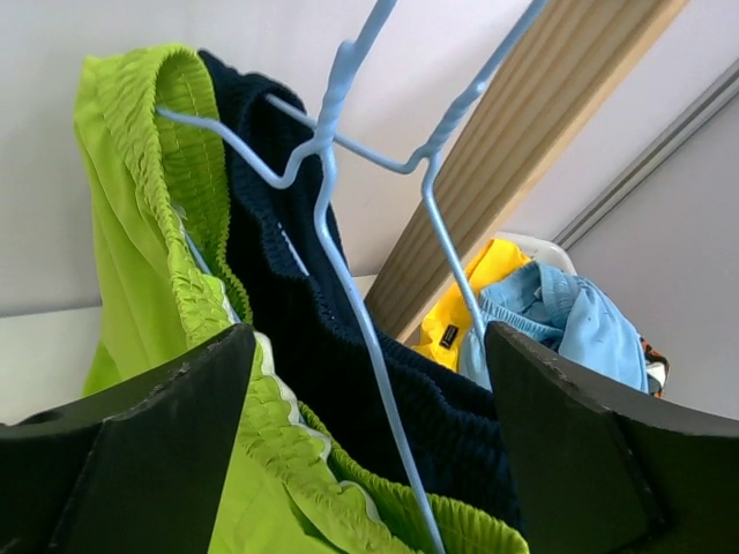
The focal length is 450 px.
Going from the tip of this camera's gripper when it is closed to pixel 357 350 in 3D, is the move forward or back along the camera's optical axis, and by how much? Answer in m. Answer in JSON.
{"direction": "forward", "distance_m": 0.057}

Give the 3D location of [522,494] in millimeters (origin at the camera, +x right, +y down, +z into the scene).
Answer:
(40, 57, 118)

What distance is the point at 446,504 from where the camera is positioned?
16.4 centimetres

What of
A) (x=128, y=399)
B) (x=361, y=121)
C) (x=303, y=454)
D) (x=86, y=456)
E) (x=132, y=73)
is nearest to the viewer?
(x=86, y=456)

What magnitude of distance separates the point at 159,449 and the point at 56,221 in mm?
466

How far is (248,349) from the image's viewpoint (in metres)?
0.149

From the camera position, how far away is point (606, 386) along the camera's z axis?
9.2 centimetres

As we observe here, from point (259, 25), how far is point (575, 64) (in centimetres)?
26.9

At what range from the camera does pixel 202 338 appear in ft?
0.621

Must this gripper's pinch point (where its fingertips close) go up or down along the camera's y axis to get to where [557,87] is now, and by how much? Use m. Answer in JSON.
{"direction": "up", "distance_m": 0.100}

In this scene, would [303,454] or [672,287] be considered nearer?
[303,454]

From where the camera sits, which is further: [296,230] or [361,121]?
[361,121]

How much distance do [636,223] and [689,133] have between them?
16.4 centimetres

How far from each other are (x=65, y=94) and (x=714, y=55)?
752mm

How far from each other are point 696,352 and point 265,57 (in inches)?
30.47

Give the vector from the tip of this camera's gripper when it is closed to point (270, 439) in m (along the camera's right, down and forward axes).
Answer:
(-0.039, 0.047, 0.031)

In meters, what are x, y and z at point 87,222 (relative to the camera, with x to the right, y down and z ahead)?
(-0.298, -0.058, 0.464)

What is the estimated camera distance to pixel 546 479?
10.1 cm

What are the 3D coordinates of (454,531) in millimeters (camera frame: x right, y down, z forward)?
(30, 93, 162)

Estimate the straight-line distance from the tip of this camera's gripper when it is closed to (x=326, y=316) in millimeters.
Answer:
74

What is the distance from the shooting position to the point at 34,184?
1.328ft

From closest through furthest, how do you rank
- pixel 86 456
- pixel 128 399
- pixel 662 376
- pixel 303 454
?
pixel 86 456 → pixel 128 399 → pixel 303 454 → pixel 662 376

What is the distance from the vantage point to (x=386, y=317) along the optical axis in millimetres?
365

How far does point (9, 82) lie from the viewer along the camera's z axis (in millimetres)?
328

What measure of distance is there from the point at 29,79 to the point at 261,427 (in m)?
0.330

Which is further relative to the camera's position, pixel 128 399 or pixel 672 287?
pixel 672 287

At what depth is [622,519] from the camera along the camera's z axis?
0.233 feet
